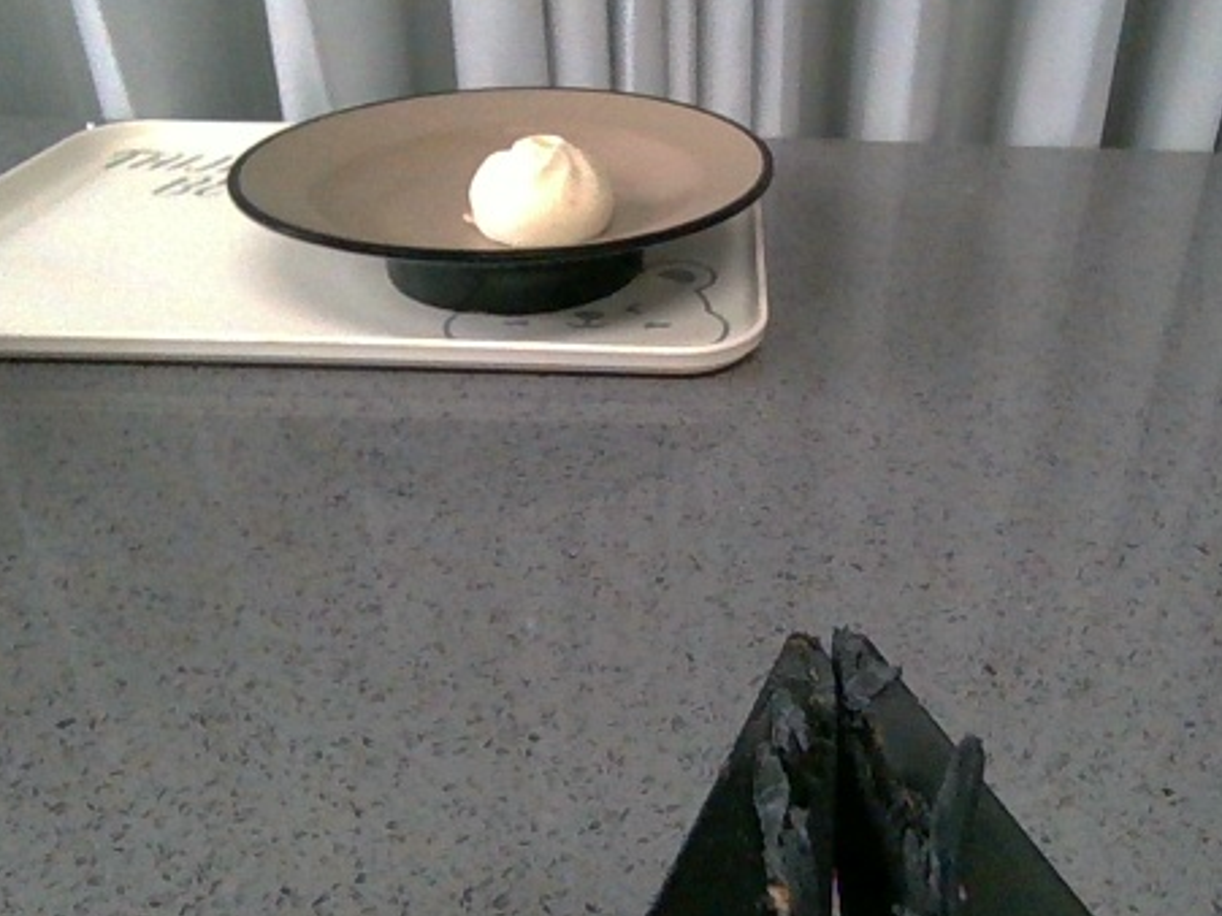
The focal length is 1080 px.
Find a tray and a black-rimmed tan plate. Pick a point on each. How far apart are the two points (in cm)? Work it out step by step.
Tray: pixel (107, 250), depth ≈ 50.0 cm
Black-rimmed tan plate: pixel (372, 177), depth ≈ 49.6 cm
Offset across the image ≈ 13.0 cm
Depth offset = 50.0 − 49.6 = 0.4 cm
Distance = √(offset across the image² + depth offset²) = √(13.0² + 0.4²) = 13.0 cm
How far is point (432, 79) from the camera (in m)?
0.695
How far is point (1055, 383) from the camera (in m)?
0.409
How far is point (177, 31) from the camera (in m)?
0.657
